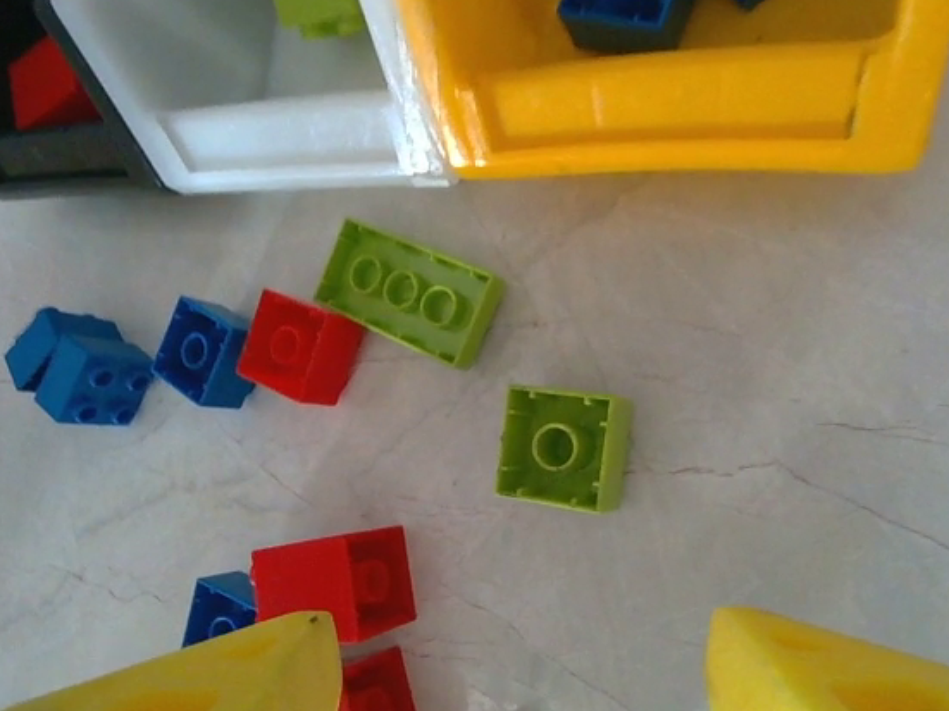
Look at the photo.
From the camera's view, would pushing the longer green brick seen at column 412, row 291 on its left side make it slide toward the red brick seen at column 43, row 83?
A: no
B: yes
A
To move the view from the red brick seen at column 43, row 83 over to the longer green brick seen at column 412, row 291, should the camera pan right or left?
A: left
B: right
B
